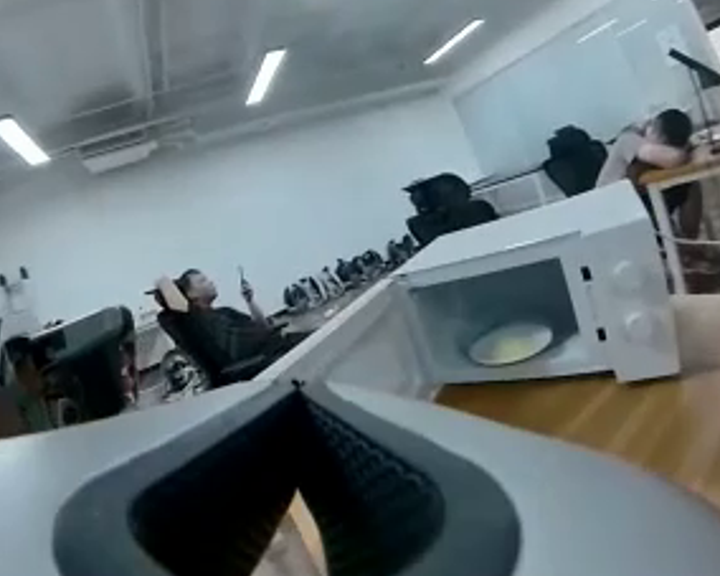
3D dist the surface at [59, 272] to the plate @ [510, 346] - 5.6 m
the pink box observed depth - not in view
the surface at [1, 156] z distance from camera - 3.4 m
farther item, the surface at [396, 150] vs the surface at [133, 209] - the surface at [396, 150]
